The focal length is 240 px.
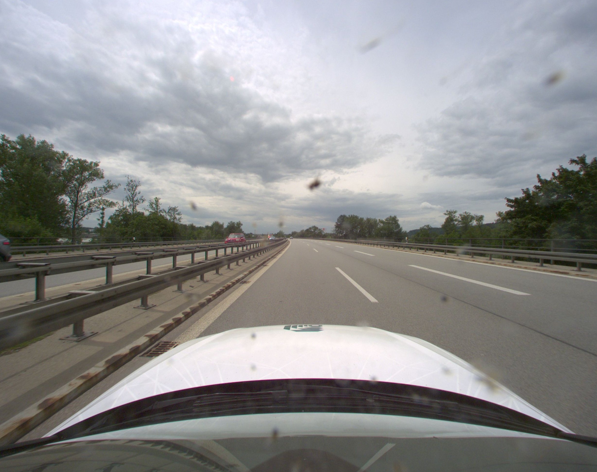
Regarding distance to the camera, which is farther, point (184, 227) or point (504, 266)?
point (184, 227)

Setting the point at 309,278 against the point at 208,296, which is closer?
the point at 208,296

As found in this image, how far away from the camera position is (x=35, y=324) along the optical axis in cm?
241

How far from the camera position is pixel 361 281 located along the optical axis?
7.63 m

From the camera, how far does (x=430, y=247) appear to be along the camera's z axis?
18.2 meters

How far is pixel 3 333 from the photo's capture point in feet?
7.12

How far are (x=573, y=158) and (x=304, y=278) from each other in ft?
86.8

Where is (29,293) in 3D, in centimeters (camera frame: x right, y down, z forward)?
(-499, 105, 440)

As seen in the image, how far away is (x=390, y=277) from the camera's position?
8.28 meters

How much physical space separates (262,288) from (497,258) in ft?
43.5

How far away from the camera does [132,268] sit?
861cm

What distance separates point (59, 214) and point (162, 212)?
95.3 feet

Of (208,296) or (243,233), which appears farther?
(243,233)

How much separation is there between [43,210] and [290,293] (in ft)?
203

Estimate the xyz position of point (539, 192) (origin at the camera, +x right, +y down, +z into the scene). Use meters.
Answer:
(22.94, -4.13, 22.36)

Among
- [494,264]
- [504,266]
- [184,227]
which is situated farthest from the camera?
[184,227]

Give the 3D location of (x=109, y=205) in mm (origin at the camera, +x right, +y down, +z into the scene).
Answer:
(-56436, -8863, 70865)

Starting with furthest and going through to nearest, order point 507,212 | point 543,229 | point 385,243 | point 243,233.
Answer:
1. point 243,233
2. point 385,243
3. point 507,212
4. point 543,229

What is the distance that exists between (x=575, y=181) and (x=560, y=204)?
2621 mm

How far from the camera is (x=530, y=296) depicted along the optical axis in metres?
5.41

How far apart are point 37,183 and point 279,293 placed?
204ft

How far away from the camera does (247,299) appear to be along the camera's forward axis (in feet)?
18.9

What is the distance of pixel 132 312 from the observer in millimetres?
4273
